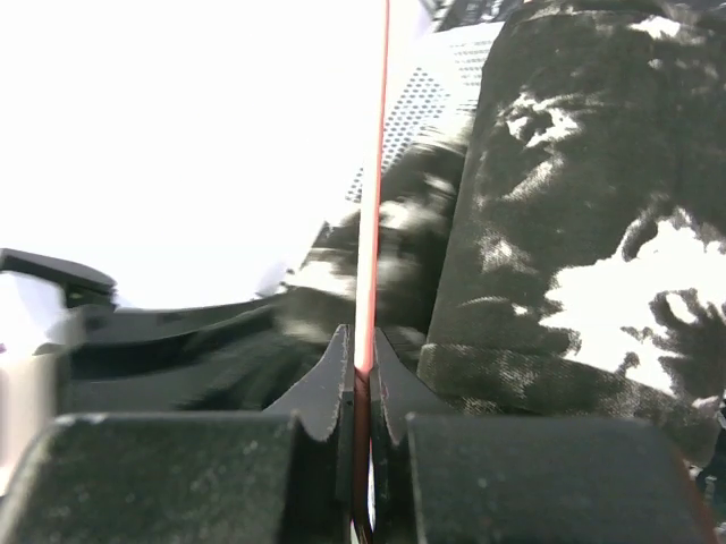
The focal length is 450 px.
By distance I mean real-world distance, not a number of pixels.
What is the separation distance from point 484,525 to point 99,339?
0.205 meters

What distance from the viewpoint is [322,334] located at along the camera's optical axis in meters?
0.202

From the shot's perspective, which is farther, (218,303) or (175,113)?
(218,303)

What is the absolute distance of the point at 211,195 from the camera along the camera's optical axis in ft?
2.694

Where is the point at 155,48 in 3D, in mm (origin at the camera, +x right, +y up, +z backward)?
(-329, 356, -684)

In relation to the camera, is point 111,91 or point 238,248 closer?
point 111,91

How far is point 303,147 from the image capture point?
894mm

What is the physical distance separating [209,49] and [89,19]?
0.174 meters

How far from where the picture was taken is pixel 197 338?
0.209m

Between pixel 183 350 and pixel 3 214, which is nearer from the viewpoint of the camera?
pixel 183 350

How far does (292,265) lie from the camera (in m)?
0.937

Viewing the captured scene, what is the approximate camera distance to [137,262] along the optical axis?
78.3 cm

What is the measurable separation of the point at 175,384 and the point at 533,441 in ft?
0.614

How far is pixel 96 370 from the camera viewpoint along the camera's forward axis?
0.192m

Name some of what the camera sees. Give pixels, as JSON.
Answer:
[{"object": "hanger", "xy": [376, 170]}]

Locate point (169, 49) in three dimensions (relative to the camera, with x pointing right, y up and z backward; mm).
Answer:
(-313, 361, -696)

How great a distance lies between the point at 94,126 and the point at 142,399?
631 millimetres

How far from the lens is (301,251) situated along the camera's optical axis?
3.081ft
